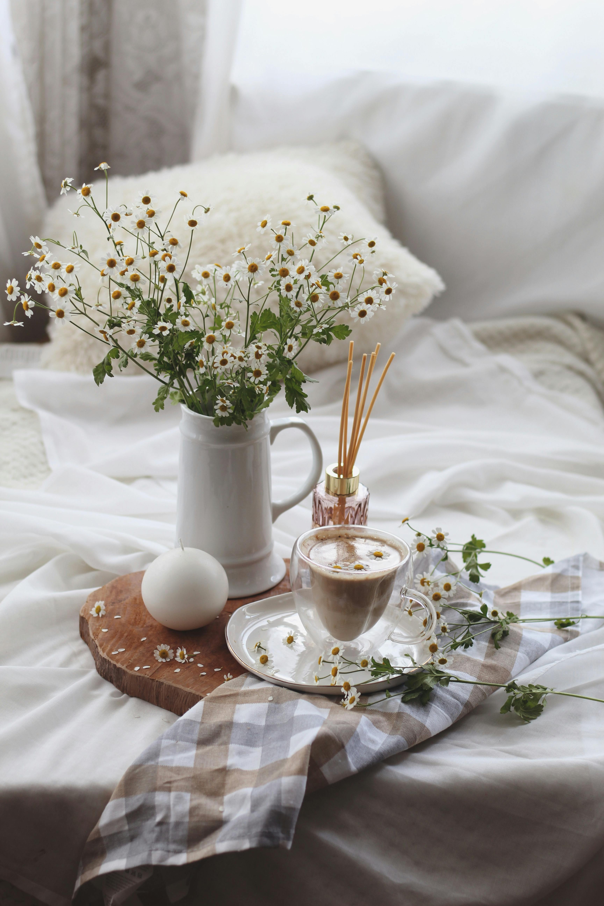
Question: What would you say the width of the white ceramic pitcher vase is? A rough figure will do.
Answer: 11cm

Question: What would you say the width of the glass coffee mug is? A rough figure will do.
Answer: 10cm

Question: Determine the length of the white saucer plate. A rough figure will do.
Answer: 16cm

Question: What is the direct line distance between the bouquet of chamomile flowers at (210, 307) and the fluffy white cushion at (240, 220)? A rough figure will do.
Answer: 51cm

